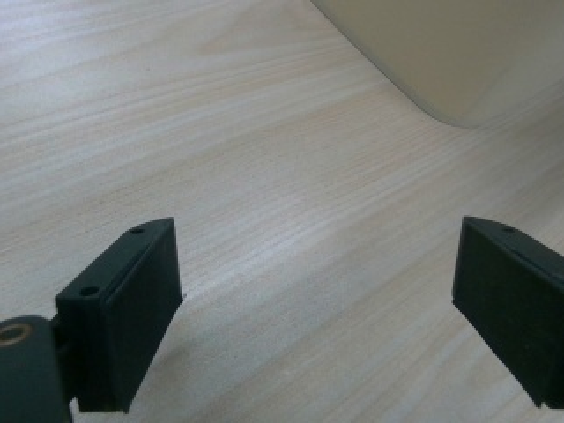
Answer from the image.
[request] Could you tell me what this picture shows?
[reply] A robot gripper's two dark jaws are held open above a pale wood-grain surface, with part of a smooth beige object at the upper right.
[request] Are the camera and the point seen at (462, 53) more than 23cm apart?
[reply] No
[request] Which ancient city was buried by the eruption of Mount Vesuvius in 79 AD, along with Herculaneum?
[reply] Pompeii
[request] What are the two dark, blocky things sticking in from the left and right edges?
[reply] The gripper's jaws
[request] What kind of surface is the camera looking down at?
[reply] It is a pale surface with a light wood grain.
